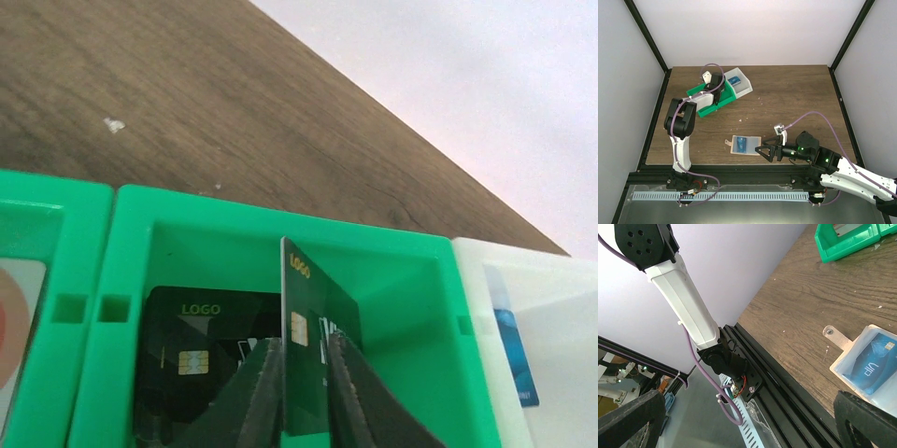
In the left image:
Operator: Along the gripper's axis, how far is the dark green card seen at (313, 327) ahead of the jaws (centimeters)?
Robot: 1.2 cm.
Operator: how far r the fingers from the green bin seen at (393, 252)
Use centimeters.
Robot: Distance is 5.9 cm.
